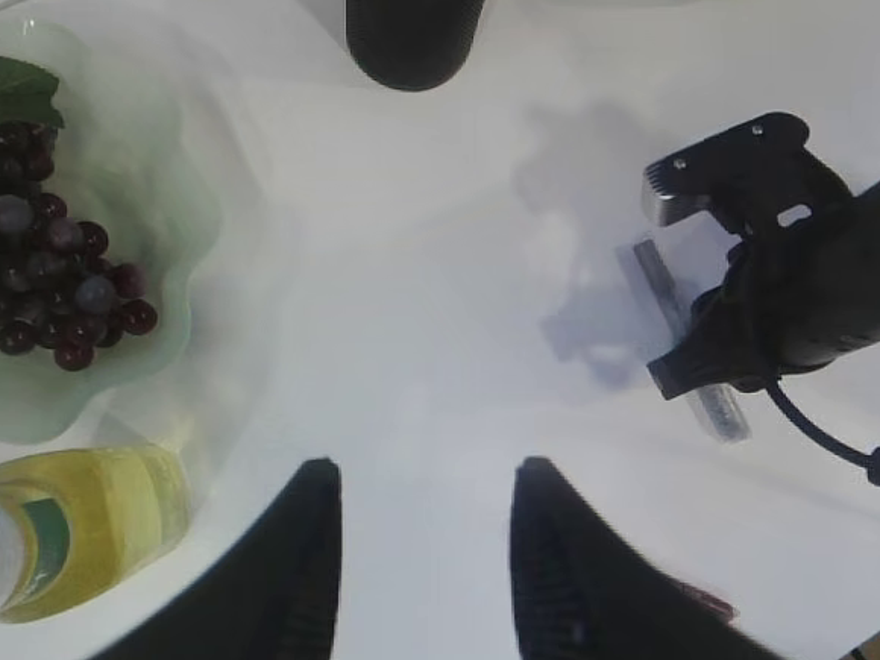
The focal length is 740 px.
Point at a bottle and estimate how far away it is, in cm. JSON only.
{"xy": [43, 531], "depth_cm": 25.1}
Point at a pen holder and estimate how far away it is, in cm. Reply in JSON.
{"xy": [410, 38], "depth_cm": 41.0}
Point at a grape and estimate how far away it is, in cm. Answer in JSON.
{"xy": [94, 293], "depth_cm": 35.9}
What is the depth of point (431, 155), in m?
0.463
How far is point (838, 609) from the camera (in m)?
0.435
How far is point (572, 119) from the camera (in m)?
0.474
